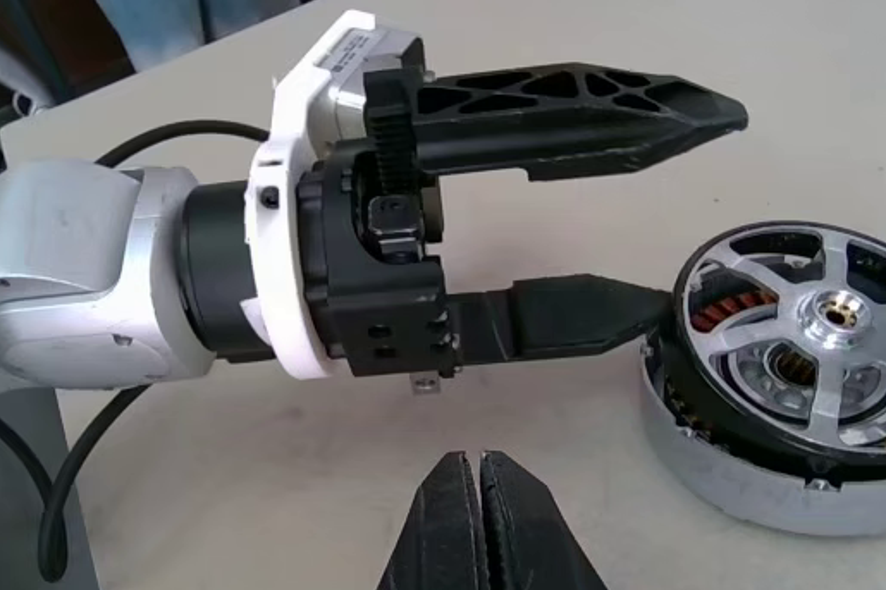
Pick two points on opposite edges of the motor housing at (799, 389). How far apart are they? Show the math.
Real size: about 9.1 cm
Edge pixels: (799, 221), (799, 534)
Size in pixels = 534 - 221 = 313 px
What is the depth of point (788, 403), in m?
0.180
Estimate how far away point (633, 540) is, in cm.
19.7
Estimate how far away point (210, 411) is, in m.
0.284
